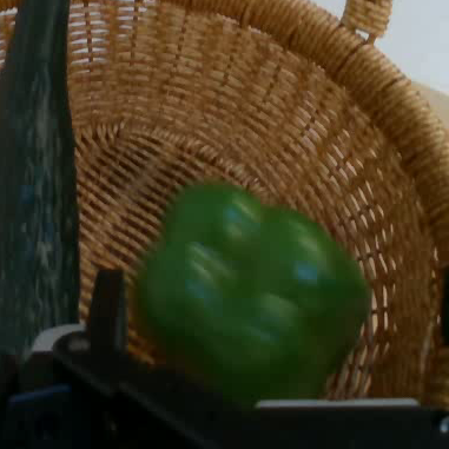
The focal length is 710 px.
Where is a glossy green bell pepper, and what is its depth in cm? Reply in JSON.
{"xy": [255, 290], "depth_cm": 23.0}
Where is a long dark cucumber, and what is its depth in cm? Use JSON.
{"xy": [26, 202], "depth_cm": 23.5}
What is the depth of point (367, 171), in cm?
28.4
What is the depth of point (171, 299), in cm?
25.1
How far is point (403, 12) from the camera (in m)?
0.40
